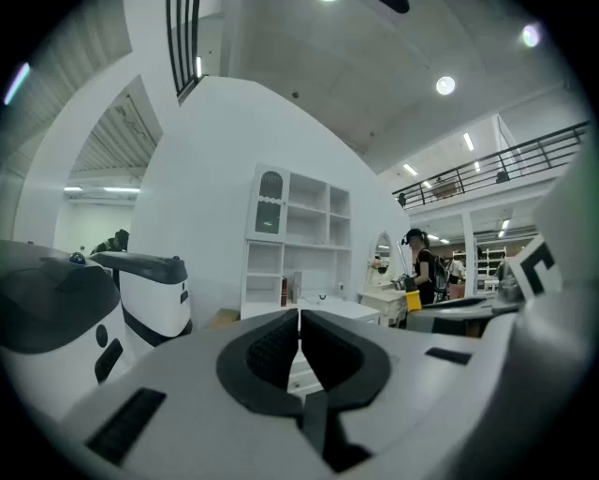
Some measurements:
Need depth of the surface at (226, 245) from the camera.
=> 1.18 m.
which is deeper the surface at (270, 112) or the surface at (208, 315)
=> It's the surface at (270, 112).
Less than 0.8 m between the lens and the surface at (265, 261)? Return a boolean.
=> false
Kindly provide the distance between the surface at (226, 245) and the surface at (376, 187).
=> Somewhere around 2.35 m.
